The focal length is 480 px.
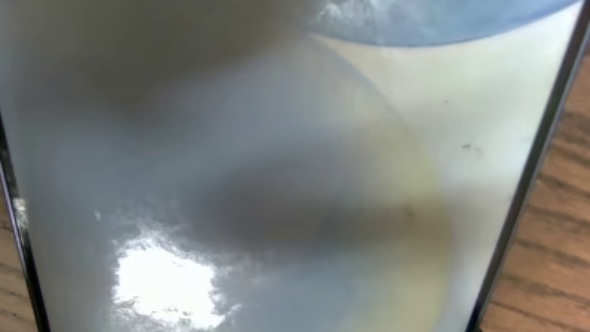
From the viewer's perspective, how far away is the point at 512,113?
0.077 m

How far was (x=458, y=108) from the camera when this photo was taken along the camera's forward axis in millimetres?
75

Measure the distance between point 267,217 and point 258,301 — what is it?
0.016 m

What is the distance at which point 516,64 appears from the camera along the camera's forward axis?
7.3cm

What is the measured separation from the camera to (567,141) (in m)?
0.084

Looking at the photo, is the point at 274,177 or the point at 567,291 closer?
the point at 274,177

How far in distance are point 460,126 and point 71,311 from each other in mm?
70

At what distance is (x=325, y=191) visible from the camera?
0.077 m

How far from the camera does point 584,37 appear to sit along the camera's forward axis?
74mm

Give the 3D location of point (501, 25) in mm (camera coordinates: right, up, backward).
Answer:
(28, 19, -71)

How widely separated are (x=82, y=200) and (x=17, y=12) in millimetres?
28

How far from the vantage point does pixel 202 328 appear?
3.26 inches

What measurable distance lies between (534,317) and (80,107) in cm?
9.6

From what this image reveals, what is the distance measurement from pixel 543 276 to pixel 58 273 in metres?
0.090

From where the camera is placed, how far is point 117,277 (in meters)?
0.077

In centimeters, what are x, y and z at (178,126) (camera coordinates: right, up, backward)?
(-1.7, 0.6, -6.9)

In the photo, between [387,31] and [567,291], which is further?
[567,291]

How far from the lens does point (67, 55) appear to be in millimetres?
64

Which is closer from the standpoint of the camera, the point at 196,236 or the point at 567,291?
the point at 196,236

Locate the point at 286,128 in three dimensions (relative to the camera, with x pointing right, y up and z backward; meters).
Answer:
(-0.001, 0.005, -0.072)

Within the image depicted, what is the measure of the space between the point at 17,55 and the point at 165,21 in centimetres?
2.1
